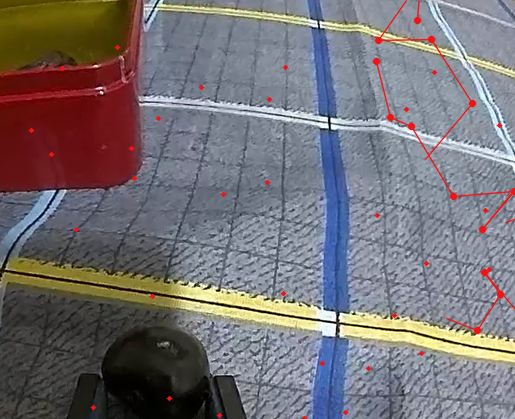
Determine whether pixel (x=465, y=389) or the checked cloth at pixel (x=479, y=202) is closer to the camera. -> Pixel (x=465, y=389).
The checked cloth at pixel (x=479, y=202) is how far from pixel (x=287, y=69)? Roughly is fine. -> 12 cm.
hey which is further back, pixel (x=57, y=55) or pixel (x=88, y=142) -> Pixel (x=57, y=55).
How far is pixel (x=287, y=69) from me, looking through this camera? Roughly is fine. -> 25 cm.
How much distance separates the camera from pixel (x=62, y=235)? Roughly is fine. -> 16 cm.
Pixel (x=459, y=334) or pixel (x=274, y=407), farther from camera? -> Pixel (x=459, y=334).
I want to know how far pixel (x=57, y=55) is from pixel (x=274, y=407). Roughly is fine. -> 16 cm.
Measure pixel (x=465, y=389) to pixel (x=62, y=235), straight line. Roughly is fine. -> 14 cm.
